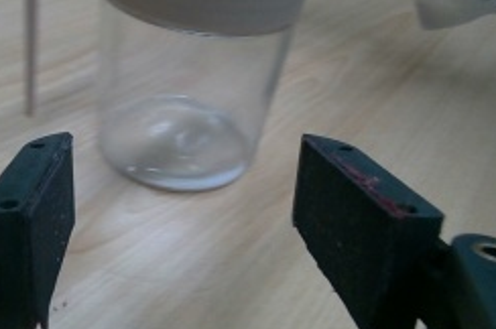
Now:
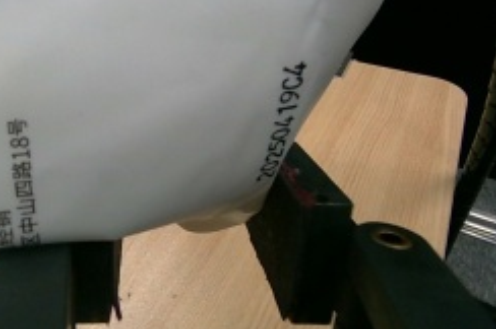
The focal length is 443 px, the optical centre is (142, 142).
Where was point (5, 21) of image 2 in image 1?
out of view
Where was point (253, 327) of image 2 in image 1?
[437, 123]
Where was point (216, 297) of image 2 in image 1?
[408, 106]
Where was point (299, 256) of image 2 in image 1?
on the gripper
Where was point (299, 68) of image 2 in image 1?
out of view
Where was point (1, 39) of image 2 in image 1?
out of view
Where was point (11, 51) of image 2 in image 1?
out of view
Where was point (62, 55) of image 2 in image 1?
out of view
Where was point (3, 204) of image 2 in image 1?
out of view
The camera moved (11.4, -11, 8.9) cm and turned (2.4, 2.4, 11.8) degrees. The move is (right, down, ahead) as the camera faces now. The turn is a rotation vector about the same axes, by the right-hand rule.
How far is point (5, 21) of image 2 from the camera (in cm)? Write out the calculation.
In image 1: out of view, so can't triangulate
Depth by eye ≈ 5.4 cm
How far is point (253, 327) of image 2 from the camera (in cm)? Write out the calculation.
In image 1: (437, 123)
Lens distortion: small
With the camera's turn undone = (437, 123) rotated by (-2.4, -2.4, -11.8) degrees = (402, 85)
Parallax in y = 85 − 327 = -242 px
Pixels from centre = 85 − 142 = -57 px
Depth = (focal length × move down − pixels from centre × move ahead) ÷ parallax = (443 × (-11) − (-57) × 8.9) ÷ (-242) = (-4873 − (-507.3)) ÷ (-242) = -4365.7 ÷ (-242) = 18.0 cm
